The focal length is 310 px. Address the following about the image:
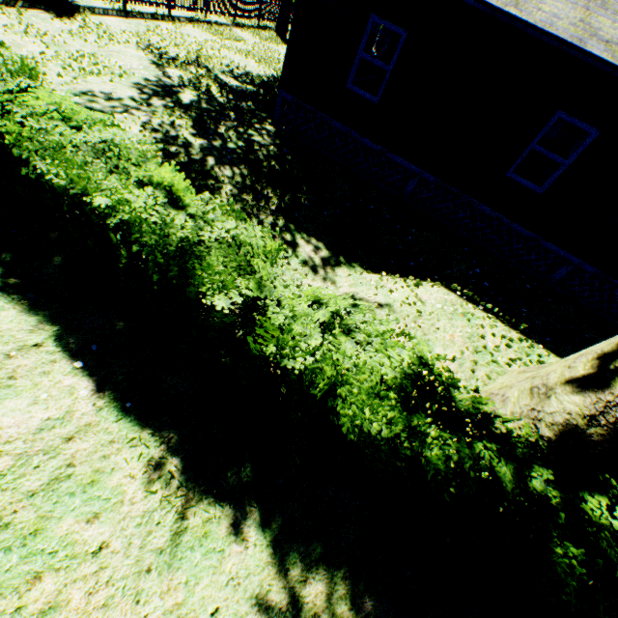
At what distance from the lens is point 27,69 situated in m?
4.32

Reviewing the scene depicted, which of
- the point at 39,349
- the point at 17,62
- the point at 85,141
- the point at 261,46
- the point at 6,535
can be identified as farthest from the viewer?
the point at 261,46

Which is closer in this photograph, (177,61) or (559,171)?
(559,171)

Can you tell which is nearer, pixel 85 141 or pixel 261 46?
pixel 85 141

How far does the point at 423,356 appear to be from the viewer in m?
3.20

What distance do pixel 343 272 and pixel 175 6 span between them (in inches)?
697

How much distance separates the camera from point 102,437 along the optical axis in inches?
132

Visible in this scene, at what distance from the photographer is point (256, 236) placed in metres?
3.66

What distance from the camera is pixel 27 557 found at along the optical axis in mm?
2406

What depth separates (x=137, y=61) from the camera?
10.2 m

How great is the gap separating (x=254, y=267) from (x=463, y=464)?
2746 millimetres

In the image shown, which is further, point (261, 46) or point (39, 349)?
point (261, 46)

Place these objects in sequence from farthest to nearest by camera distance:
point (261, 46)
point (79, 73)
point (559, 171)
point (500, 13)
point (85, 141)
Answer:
point (261, 46), point (79, 73), point (559, 171), point (500, 13), point (85, 141)

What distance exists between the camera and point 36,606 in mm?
2266

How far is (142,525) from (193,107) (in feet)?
34.5

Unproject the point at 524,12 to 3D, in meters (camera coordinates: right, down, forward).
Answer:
(4.06, -5.59, 5.81)

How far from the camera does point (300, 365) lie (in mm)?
2924

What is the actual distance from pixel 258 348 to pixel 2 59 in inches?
212

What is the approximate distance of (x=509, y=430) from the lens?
294 centimetres

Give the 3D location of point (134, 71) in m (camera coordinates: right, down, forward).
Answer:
(-5.41, -7.36, 9.59)

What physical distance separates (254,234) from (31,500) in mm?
3200

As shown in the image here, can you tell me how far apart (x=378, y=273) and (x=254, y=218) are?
2.98 m

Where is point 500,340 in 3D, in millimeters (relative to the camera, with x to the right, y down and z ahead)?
(3749, 614, 6043)
